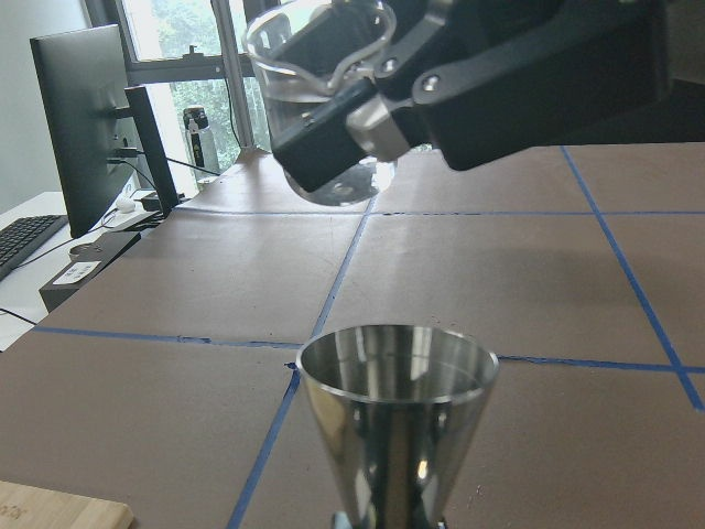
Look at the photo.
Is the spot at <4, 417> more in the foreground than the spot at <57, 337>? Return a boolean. True
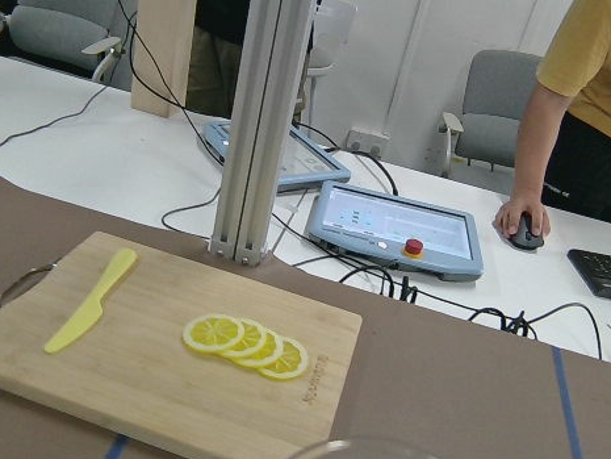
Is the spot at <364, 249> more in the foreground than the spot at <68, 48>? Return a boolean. True
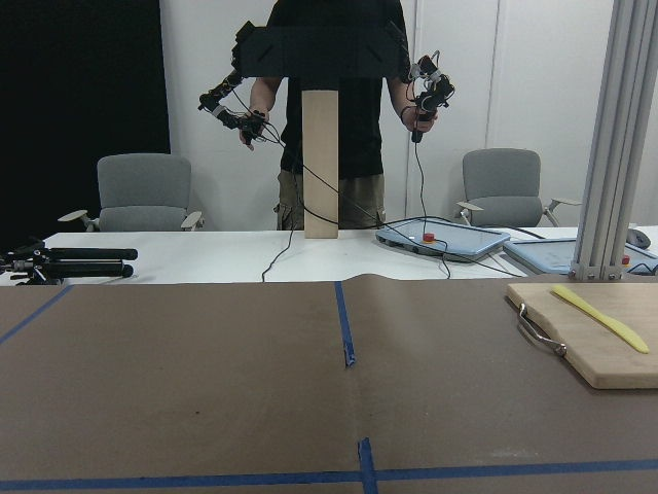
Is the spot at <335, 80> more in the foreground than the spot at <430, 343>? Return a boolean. False
